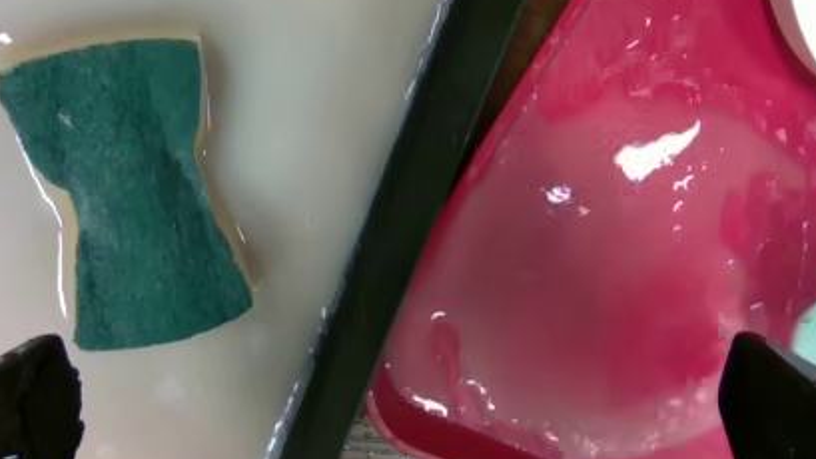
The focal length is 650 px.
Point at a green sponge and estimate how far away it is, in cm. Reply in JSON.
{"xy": [104, 100], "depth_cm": 17.7}
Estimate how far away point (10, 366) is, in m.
0.081
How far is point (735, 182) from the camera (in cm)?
28.8
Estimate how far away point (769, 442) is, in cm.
8.3
